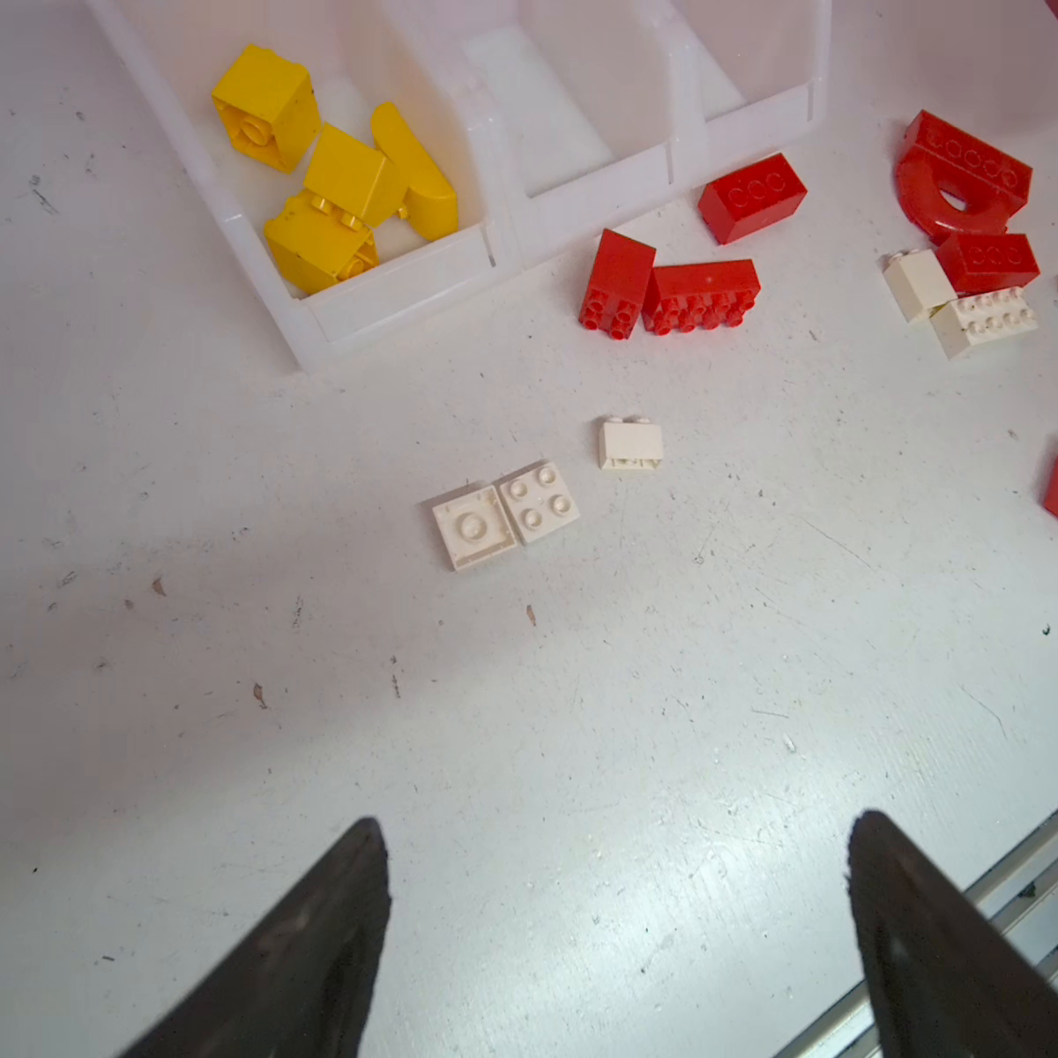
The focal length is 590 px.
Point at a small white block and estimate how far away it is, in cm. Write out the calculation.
Position in the image: (539, 501)
Edges: (523, 471), (553, 531)
Span in the image = sqrt((553 - 523)**2 + (531 - 471)**2) = 67 px
Physical span ~ 3.3 cm
Distance from the camera = focal length * physical span / span in the image = 590 * 3.3 / 67 = 29.1 cm
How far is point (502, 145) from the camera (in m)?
0.282
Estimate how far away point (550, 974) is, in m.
0.258
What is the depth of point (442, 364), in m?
0.321
